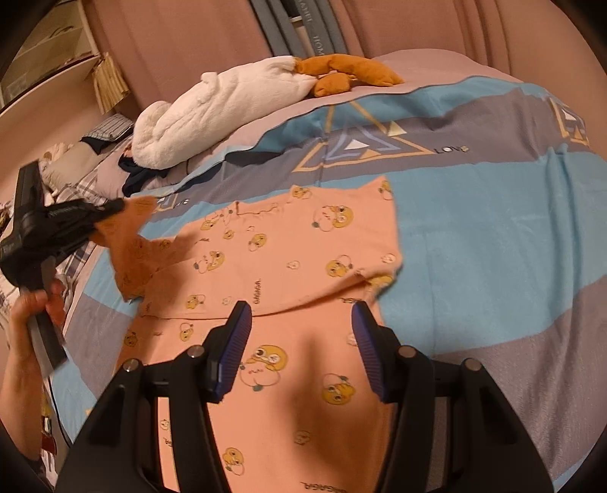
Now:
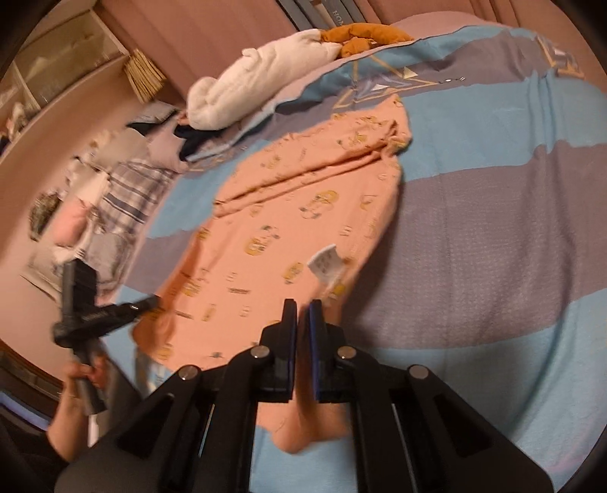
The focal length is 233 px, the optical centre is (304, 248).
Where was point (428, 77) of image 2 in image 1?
[420, 140]
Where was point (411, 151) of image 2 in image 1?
[400, 294]
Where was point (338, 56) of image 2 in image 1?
[311, 93]
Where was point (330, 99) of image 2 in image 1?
[293, 152]
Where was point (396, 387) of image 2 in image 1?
on the gripper
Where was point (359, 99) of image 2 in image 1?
[329, 162]
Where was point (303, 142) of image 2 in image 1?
[250, 223]
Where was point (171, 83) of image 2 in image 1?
[134, 96]
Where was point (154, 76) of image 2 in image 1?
[117, 87]
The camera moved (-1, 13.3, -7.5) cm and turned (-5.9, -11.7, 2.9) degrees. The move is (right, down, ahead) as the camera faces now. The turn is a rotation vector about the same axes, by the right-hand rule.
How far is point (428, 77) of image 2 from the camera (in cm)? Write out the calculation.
In image 1: (420, 140)
Lens distortion: too large to triangulate
Depth by eye ≈ 34.7 cm
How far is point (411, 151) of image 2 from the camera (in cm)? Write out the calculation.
In image 1: (400, 294)
Lens distortion: too large to triangulate
Depth by eye ≈ 24.1 cm
